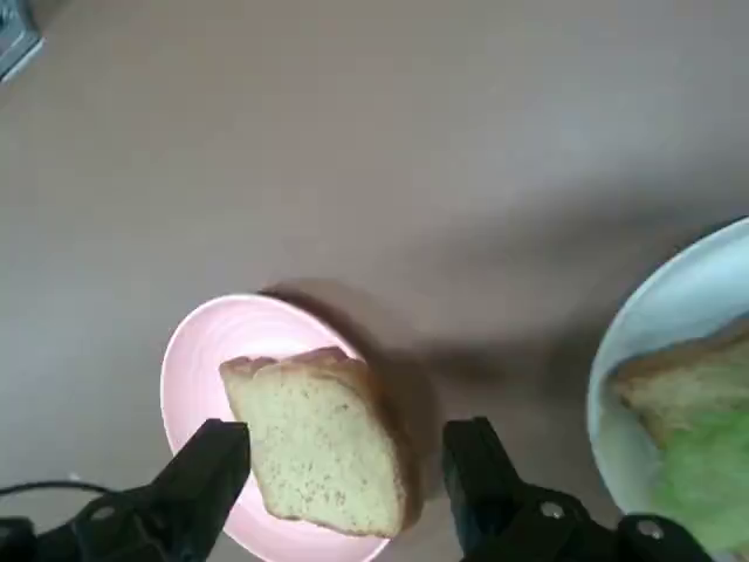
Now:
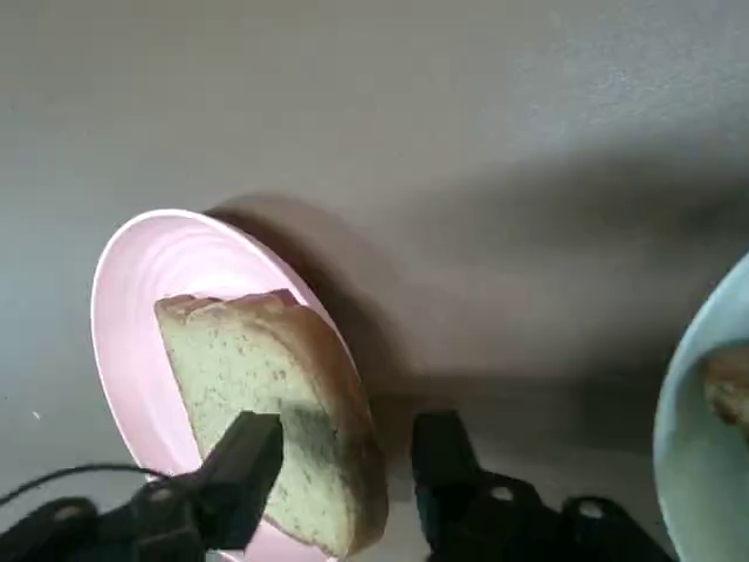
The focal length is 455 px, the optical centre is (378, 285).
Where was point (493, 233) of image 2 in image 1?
[476, 299]
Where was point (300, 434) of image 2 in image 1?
[357, 449]
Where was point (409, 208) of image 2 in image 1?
[417, 285]
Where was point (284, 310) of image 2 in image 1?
[338, 363]
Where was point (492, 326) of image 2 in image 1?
[481, 360]
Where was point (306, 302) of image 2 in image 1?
[353, 356]
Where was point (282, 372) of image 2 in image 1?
[345, 406]
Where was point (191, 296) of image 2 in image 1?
[246, 358]
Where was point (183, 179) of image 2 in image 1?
[237, 269]
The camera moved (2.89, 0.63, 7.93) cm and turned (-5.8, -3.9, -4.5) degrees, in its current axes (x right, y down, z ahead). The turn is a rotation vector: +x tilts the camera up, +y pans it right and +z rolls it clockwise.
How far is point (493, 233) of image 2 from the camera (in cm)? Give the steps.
Match in image 1: (476, 299)
Lens distortion: small
With the camera's turn undone = (476, 299) rotated by (5.8, 3.9, 4.5) degrees = (509, 262)
Disparity in y = 262 − 233 = 29 px
Pixels from centre = 262 − 285 = -23 px
Depth = (focal length × move down − pixels from centre × move ahead) ÷ disparity = (455 × 0.63 − (-23) × 7.93) ÷ 29 = (286.65 − (-182.39)) ÷ 29 = 469.04 ÷ 29 = 16.2 cm
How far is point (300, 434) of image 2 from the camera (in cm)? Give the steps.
Match in image 1: (357, 449)
Lens distortion: small
With the camera's turn undone = (357, 449) rotated by (5.8, 3.9, 4.5) degrees = (378, 398)
Disparity in x = 378 − 300 = 78 px
Pixels from centre = 378 − 378 = 0 px
Depth = (focal length × move right − pixels from centre × move ahead) ÷ disparity = (455 × 2.89 − 0 × 7.93) ÷ 78 = (1314.95 − 0) ÷ 78 = 1314.95 ÷ 78 = 16.9 cm
